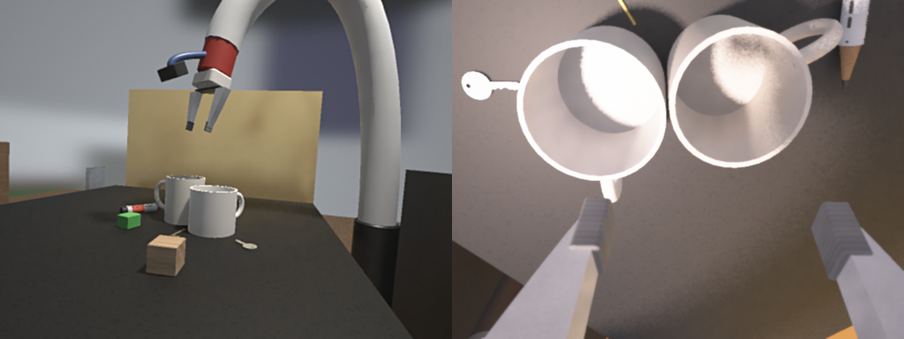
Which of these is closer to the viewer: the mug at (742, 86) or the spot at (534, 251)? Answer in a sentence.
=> It's the mug at (742, 86).
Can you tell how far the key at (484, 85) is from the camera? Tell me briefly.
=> Roughly 27.2 cm.
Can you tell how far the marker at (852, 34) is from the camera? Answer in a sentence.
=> It's 25.1 cm away.
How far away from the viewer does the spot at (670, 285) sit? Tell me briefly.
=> About 39.6 cm.
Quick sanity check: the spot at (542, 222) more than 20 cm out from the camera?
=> Yes.
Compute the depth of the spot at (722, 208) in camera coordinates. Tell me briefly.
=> Estimated at 34.5 cm.
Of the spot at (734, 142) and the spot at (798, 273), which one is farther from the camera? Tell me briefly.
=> Farther: the spot at (798, 273)
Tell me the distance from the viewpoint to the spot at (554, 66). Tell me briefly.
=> Approximately 25.2 cm.
